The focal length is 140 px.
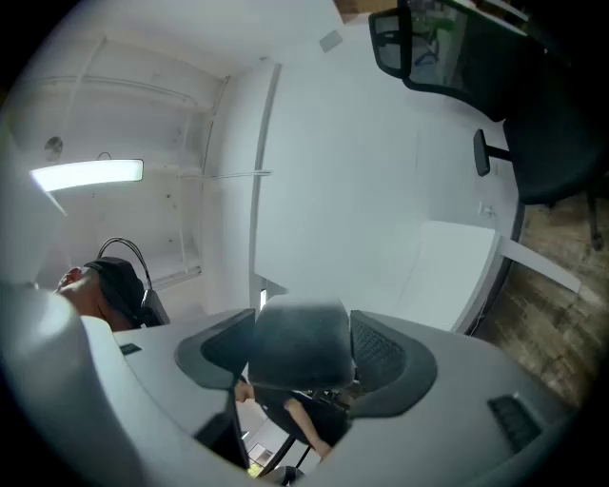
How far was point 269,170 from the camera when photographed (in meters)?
1.232

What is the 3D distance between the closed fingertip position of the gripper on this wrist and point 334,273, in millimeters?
1060

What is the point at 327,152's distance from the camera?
96.4 cm

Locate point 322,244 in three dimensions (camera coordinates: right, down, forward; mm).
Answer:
(149, 27, 1122)

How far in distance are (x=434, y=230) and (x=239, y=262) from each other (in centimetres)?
181.5

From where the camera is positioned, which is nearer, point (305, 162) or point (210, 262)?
point (305, 162)

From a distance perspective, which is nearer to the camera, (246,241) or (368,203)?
(368,203)

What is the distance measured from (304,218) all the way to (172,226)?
1.998 meters

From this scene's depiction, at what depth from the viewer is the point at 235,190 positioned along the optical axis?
4.696 ft

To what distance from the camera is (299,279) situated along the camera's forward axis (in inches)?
50.84

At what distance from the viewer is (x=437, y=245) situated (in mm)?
608

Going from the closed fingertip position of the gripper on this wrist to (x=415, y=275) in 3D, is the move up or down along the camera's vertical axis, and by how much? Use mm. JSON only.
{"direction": "down", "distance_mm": 166}

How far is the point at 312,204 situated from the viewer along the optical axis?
3.608ft

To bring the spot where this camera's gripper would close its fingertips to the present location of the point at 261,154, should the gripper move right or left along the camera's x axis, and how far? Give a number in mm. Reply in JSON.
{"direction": "left", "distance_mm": 394}

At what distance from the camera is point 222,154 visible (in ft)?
4.783

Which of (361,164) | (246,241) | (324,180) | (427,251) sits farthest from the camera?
(246,241)

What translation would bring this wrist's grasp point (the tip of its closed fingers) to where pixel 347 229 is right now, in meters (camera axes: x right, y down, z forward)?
(0.329, -0.139, 0.898)

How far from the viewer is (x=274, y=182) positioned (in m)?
1.231

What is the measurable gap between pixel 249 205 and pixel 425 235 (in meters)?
1.486

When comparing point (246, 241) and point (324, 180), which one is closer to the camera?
point (324, 180)

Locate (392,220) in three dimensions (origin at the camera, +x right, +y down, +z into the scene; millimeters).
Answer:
(588, -141, 850)

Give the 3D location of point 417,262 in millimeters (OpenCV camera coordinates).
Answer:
(756, 136, 799)

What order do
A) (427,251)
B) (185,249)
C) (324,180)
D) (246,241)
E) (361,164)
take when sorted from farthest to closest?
(185,249) → (246,241) → (324,180) → (361,164) → (427,251)

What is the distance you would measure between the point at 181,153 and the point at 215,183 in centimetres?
61.3

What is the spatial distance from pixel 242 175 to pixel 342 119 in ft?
3.501

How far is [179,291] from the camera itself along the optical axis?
206.1cm

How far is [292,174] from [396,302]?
4.287 feet
